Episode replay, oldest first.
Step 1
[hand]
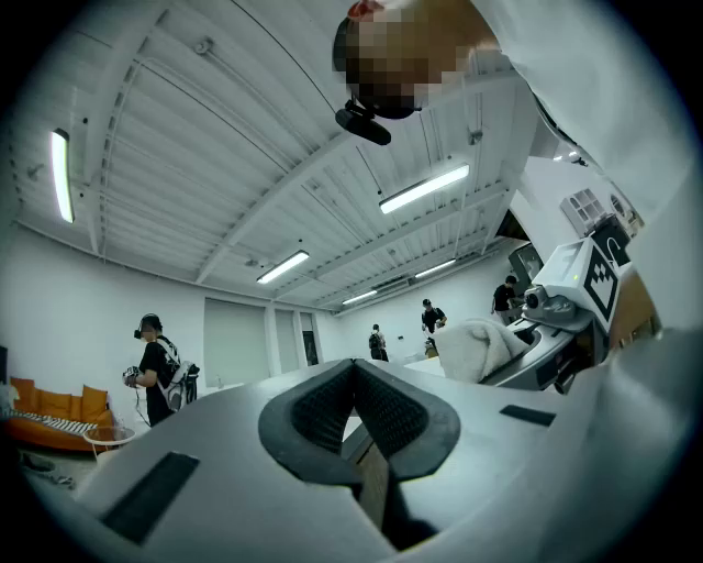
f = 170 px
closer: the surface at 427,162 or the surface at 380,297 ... the surface at 427,162
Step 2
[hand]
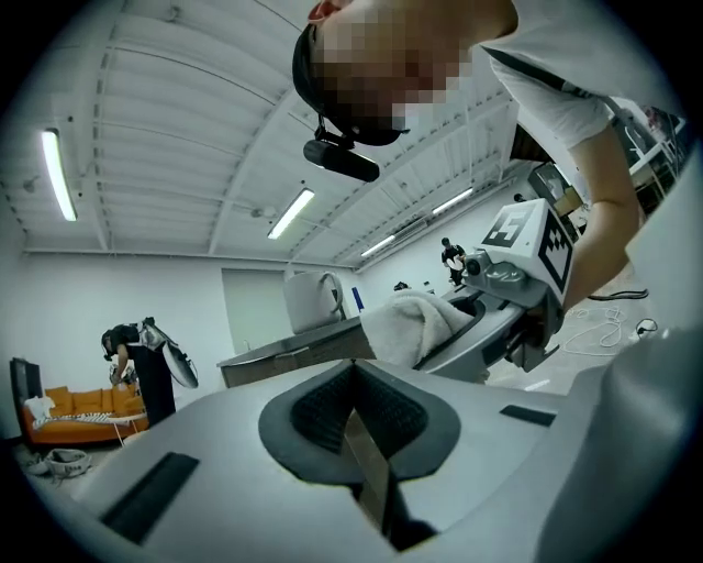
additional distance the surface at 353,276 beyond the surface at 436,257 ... 0.78m
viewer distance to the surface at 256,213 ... 2.24m
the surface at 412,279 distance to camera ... 4.92m
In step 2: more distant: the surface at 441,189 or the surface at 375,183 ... the surface at 441,189
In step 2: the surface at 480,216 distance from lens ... 3.89m
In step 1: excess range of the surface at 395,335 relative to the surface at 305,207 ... 2.89m
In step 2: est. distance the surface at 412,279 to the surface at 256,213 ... 4.39m
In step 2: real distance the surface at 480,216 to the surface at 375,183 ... 3.49m
